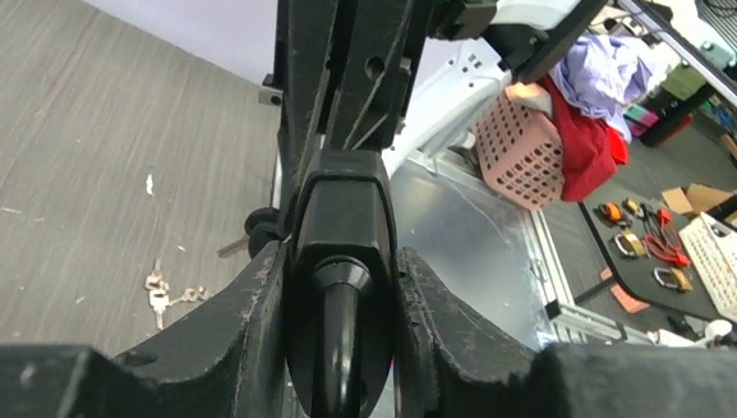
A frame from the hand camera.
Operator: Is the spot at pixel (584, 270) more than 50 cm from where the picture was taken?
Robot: Yes.
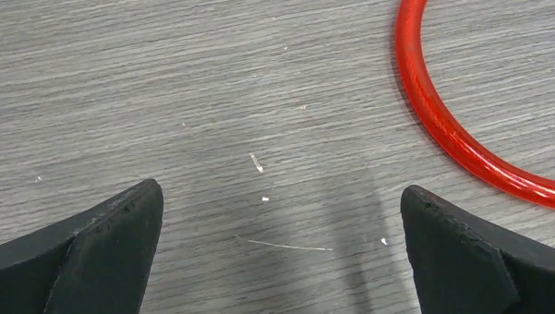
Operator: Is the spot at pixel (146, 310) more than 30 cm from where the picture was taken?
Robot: No.
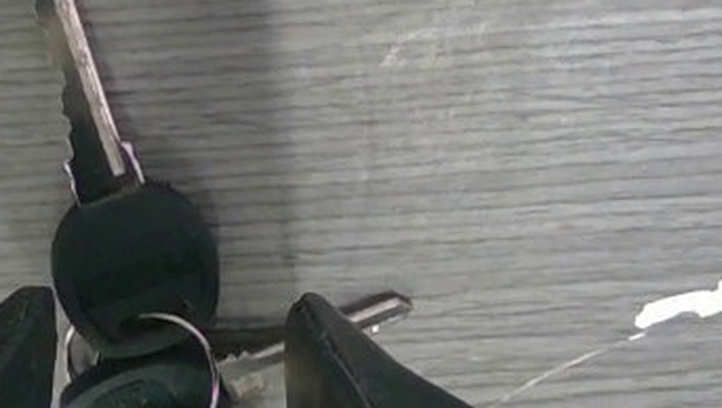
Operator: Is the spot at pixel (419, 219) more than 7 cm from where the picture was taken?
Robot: Yes.
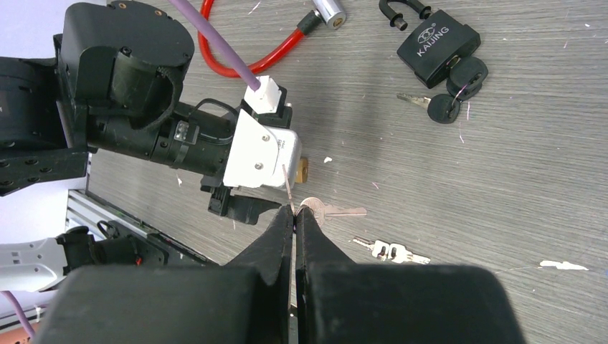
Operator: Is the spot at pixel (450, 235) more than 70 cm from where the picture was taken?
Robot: No.
